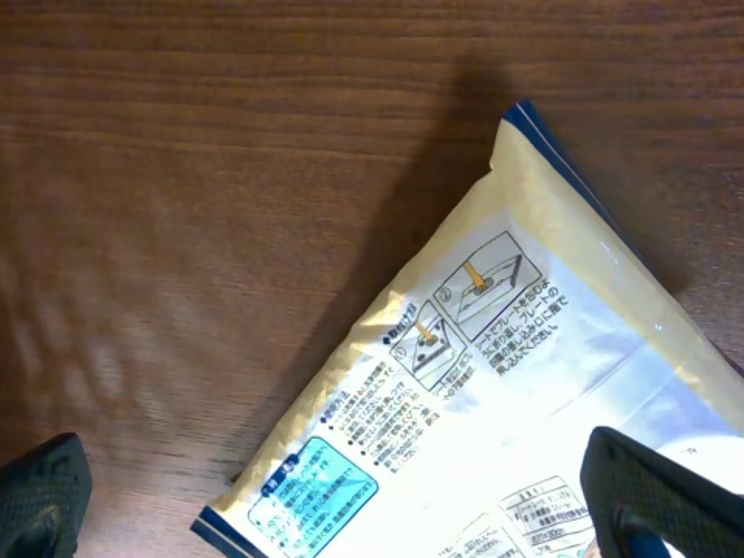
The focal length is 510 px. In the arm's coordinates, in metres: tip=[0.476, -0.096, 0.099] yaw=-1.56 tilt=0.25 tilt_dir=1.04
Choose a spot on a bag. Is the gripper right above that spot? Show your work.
Bag: at (526, 343)
Where the gripper would land: (389, 301)
Offset right in the image ~ 0.041 m
Offset up in the image ~ 0.003 m
Image right, in the arm's axes = (cos(yaw), sin(yaw)) = (cos(-1.56), sin(-1.56)) = (0.011, -1.000)
Image up, in the arm's axes = (-sin(yaw), cos(yaw)) = (1.000, 0.011)
Move = offset right * image right + offset up * image up = 0.041 * (0.011, -1.000) + 0.003 * (1.000, 0.011) = (0.003, -0.041) m
Target = tip + move = (0.476, -0.096) + (0.003, -0.041) = (0.479, -0.137) m
Length of the move = sqrt(0.003**2 + (-0.041)**2) = 0.041 m
Lined up (within 0.02 m)? 0.041 >= 0.02, so no
